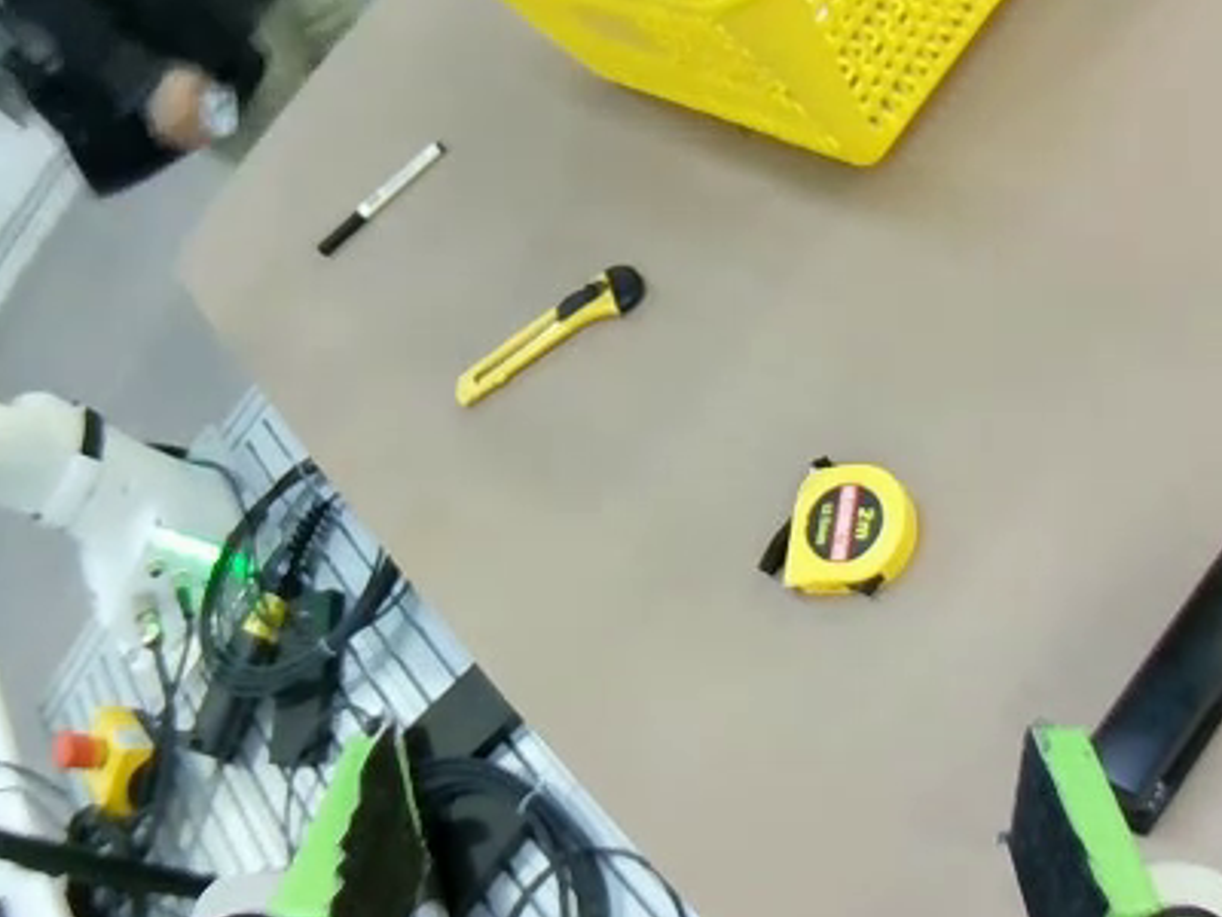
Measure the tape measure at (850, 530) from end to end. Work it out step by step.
True span ≈ 6.3 cm
Edges: (817, 594), (881, 473)
Span in pixels = √((881 − 817)² + (594 − 473)²) = 137 px
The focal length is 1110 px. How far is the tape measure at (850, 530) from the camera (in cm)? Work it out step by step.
Distance from the camera = focal length × true span / span in pixels = 1110 × 6.3 / 137 = 51.0 cm
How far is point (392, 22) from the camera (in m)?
1.037
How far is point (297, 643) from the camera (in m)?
0.886
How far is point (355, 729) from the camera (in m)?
0.834
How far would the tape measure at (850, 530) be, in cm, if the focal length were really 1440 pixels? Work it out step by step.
Distance from the camera = focal length × true span / span in pixels = 1440 × 6.3 / 137 = 66.2 cm
